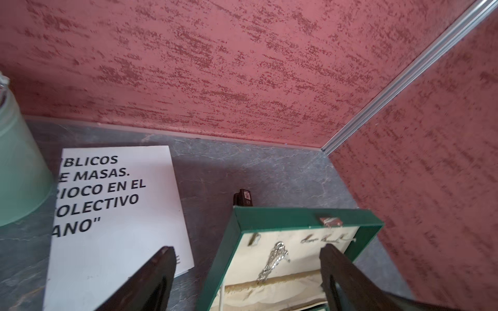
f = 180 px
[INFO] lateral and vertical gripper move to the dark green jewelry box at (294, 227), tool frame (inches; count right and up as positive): [1.9, -2.2]
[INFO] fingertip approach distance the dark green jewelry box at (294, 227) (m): 0.067
